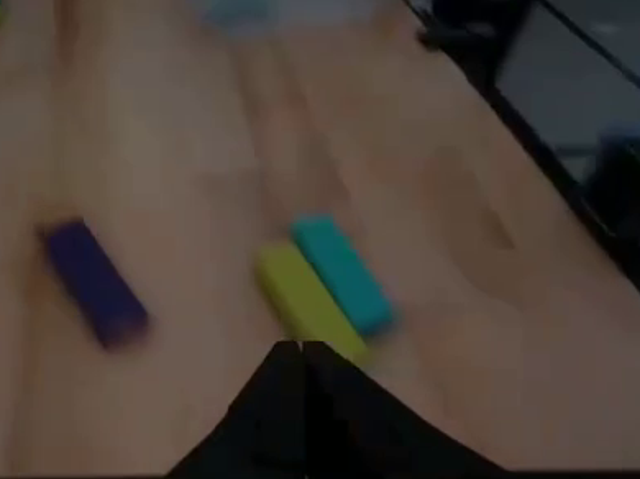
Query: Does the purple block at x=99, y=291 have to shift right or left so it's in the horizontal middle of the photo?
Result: right
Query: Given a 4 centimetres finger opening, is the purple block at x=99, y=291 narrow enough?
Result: yes
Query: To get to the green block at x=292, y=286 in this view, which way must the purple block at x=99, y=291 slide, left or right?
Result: right
